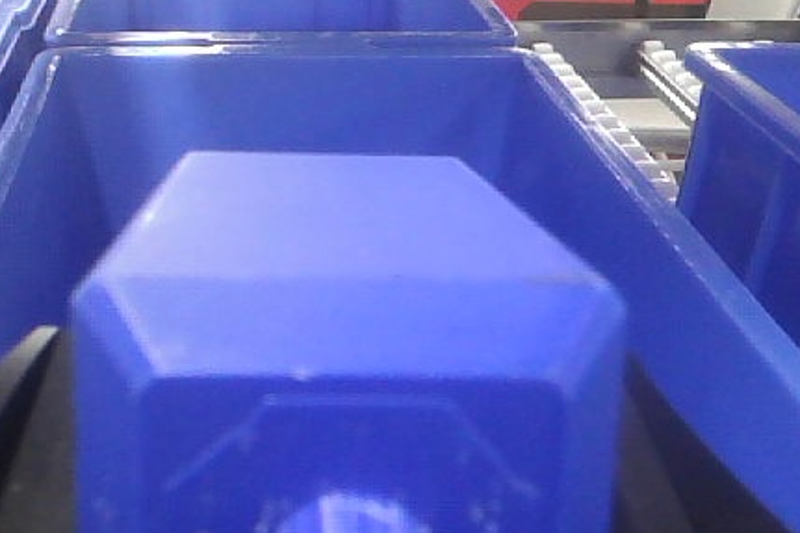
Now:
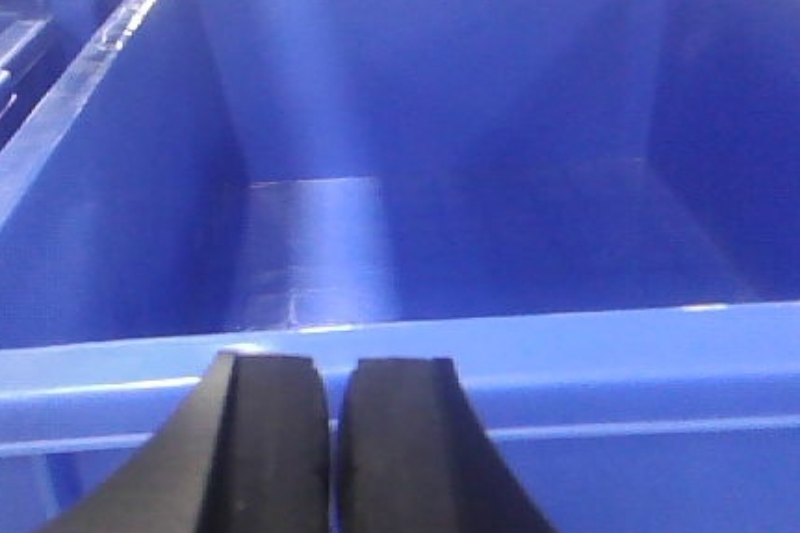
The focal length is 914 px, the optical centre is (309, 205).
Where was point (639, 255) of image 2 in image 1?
hidden
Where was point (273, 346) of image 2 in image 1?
out of view
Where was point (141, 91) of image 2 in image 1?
[18, 239]
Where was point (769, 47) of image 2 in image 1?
[578, 206]
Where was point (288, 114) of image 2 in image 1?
hidden
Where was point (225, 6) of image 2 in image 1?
[102, 104]
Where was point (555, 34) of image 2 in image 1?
[408, 144]
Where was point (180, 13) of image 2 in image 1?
[58, 124]
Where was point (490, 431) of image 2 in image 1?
out of view
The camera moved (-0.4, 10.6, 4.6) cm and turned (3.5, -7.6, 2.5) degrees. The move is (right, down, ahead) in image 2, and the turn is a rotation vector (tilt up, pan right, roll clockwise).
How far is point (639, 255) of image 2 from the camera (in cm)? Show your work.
In image 1: hidden, so can't triangulate
Depth ≈ 54.0 cm
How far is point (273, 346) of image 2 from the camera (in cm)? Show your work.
In image 1: out of view, so can't triangulate
Depth ≈ 19.2 cm
